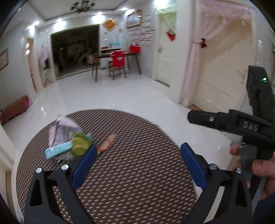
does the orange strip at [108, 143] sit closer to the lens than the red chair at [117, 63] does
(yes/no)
yes

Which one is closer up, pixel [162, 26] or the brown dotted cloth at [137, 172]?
brown dotted cloth at [137, 172]

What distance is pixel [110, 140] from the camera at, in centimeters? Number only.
28.4

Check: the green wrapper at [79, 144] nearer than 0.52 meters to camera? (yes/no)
yes

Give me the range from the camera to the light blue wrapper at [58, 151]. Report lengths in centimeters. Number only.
20.7

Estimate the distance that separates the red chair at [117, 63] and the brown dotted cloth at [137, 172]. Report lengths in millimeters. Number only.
2850

